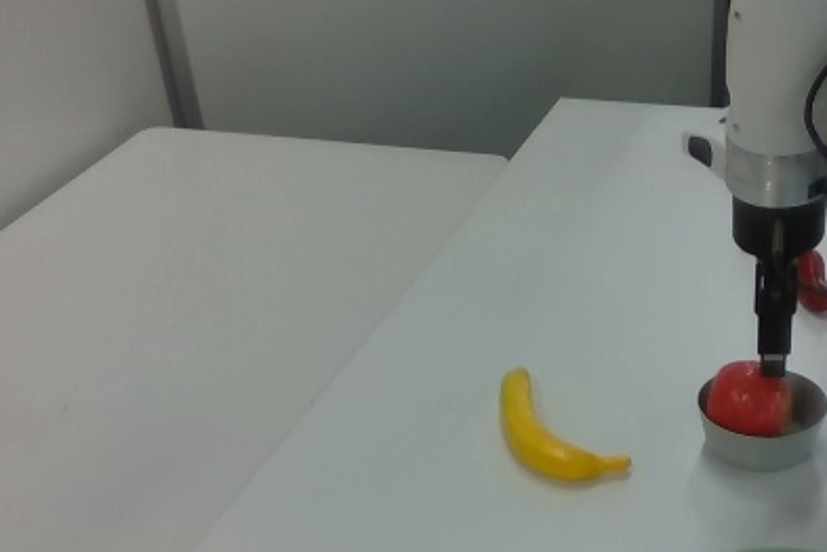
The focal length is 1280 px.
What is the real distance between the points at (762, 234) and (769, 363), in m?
0.121
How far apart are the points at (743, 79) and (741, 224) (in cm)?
13.7
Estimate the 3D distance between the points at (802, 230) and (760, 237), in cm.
3.3
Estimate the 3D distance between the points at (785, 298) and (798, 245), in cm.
4.4
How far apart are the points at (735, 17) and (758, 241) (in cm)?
18.8
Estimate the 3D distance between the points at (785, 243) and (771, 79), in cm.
15.1
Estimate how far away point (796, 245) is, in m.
1.033
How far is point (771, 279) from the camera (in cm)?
105.7
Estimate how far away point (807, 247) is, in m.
1.038
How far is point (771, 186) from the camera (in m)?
0.988
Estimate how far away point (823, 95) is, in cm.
93.9
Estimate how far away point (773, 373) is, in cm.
110.5
